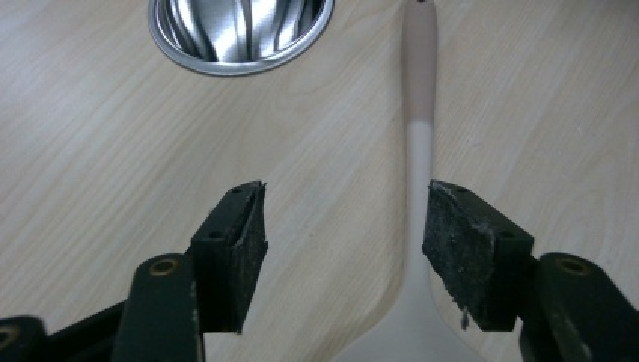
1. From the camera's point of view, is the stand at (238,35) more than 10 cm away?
Yes.
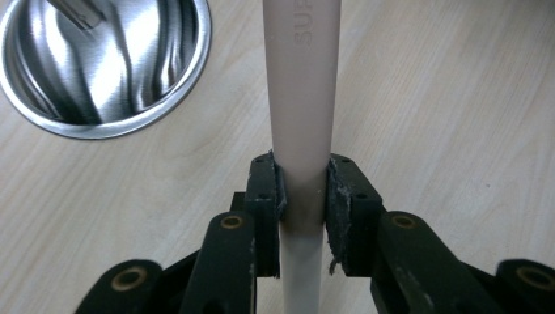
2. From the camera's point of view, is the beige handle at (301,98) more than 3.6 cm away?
Yes.
